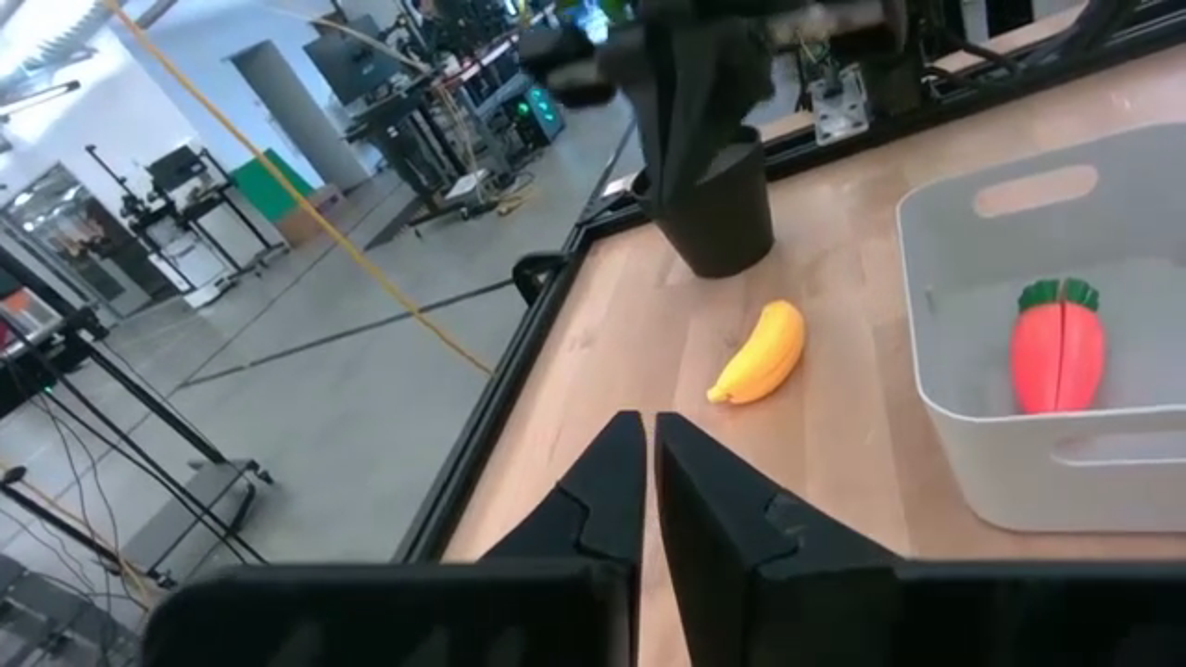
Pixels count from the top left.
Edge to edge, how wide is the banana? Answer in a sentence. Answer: The span of the banana from edge to edge is 36 mm.
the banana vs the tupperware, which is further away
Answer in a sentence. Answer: Measured from the camera, the farther of the banana and the tupperware is the banana.
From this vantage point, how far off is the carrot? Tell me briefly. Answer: The depth of the carrot is 279 mm.
